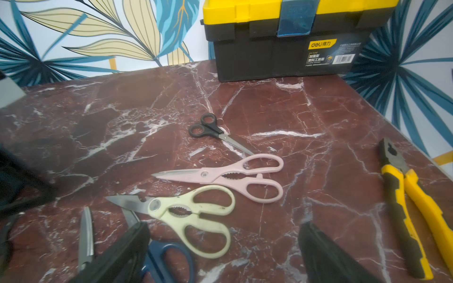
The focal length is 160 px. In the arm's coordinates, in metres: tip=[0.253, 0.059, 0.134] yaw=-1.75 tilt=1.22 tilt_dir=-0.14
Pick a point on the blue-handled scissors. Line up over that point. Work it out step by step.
Blue-handled scissors: pixel (154, 266)
Where the gripper would land: (233, 263)
Gap right in the picture ≈ -0.090 m
Gap up in the picture ≈ -0.004 m
Picture right, in the arm's axes = (cos(yaw), sin(yaw)) = (cos(-1.75), sin(-1.75)) = (-0.178, -0.984)
Picture up, in the arm's axes = (-sin(yaw), cos(yaw)) = (0.984, -0.178)
Move = gap right × picture right + gap up × picture up = -0.090 × (-0.178, -0.984) + (-0.004) × (0.984, -0.178) = (0.012, 0.089) m
New position = tip + move = (0.253, 0.059) + (0.012, 0.089) = (0.265, 0.148) m
Length of the move = √(0.012² + 0.089²) = 0.090 m
Lined up already (within 0.02 m)? 0.090 ≥ 0.02, so no
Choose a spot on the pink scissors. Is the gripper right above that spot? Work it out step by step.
Pink scissors: pixel (208, 175)
Where the gripper would land: (233, 263)
Gap right in the picture ≈ -0.035 m
Gap up in the picture ≈ 0.104 m
Picture right, in the arm's axes = (cos(yaw), sin(yaw)) = (cos(-1.75), sin(-1.75)) = (-0.178, -0.984)
Picture up, in the arm's axes = (-sin(yaw), cos(yaw)) = (0.984, -0.178)
Move = gap right × picture right + gap up × picture up = -0.035 × (-0.178, -0.984) + 0.104 × (0.984, -0.178) = (0.109, 0.016) m
New position = tip + move = (0.253, 0.059) + (0.109, 0.016) = (0.362, 0.075) m
Length of the move = √(0.109² + 0.016²) = 0.110 m
Lined up (within 0.02 m)? 0.110 ≥ 0.02, so no
